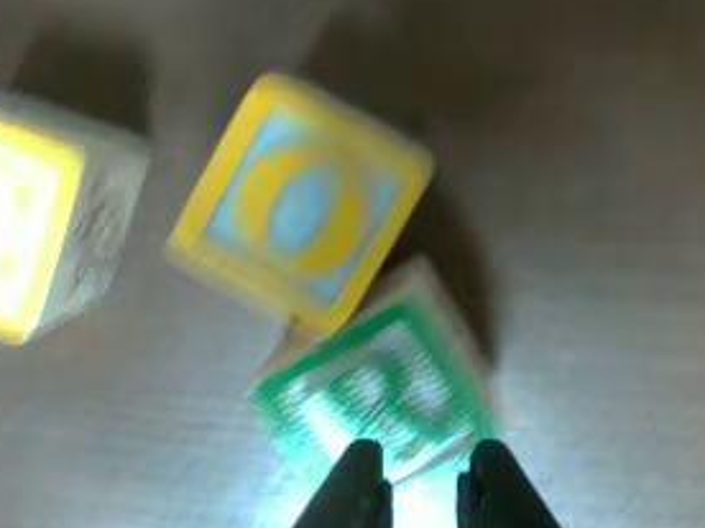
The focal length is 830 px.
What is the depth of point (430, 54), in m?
0.151
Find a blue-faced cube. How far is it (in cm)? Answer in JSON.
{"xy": [312, 184], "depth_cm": 12.4}
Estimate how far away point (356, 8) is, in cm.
15.1
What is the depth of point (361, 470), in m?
0.084
